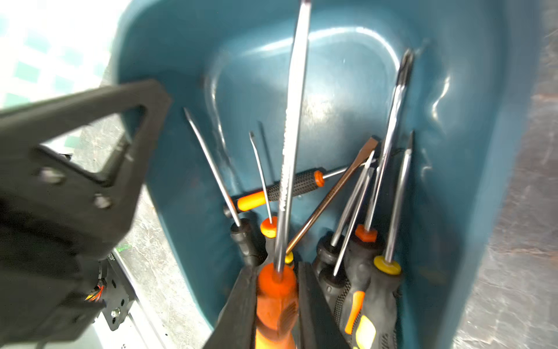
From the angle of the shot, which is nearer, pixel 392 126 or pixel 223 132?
pixel 392 126

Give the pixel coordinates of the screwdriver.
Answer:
[296,91]

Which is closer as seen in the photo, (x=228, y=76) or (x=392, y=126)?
(x=392, y=126)

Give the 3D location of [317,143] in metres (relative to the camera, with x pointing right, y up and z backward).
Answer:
(0.030, 0.017, -0.140)

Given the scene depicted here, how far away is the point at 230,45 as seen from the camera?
0.432ft

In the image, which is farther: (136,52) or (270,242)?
(270,242)

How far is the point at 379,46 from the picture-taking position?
110 millimetres

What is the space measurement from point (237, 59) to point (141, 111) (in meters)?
0.071

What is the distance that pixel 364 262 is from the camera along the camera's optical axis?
0.124m

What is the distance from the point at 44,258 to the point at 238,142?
118mm

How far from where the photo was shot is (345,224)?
14.6 cm

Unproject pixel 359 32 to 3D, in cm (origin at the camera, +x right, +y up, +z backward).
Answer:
(4.8, 7.3, -11.1)

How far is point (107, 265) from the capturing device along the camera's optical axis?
33.4 cm

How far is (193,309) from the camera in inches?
10.24

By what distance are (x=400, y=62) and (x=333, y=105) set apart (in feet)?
0.132

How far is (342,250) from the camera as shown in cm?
13.5

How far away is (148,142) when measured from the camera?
0.348ft

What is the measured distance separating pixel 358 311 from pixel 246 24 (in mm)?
180
